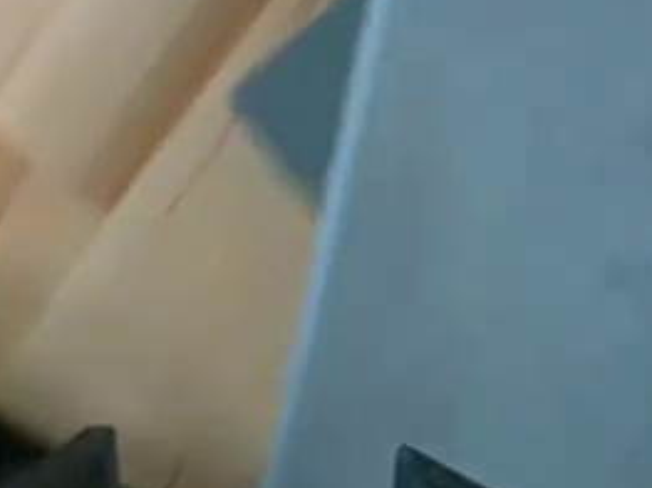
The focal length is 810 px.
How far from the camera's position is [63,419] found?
9.68 inches

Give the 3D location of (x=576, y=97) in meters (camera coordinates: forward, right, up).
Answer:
(0.264, 0.073, 0.043)

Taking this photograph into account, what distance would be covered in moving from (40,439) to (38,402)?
13mm

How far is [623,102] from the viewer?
27.6 cm

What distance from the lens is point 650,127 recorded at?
284 millimetres

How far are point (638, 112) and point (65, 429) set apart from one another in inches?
8.21

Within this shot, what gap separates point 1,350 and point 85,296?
0.031m

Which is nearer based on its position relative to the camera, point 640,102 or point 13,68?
point 13,68

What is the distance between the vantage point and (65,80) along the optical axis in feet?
0.736

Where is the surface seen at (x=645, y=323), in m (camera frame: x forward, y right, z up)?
(0.302, 0.109, -0.029)

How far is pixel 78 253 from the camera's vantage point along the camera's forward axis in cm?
23.6

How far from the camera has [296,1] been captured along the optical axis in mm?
242

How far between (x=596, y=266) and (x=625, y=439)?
74mm

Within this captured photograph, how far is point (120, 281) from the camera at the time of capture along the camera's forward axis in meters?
0.242

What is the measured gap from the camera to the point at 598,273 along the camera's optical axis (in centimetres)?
28.4

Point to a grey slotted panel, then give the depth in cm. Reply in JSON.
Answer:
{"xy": [616, 191], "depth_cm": 28.1}
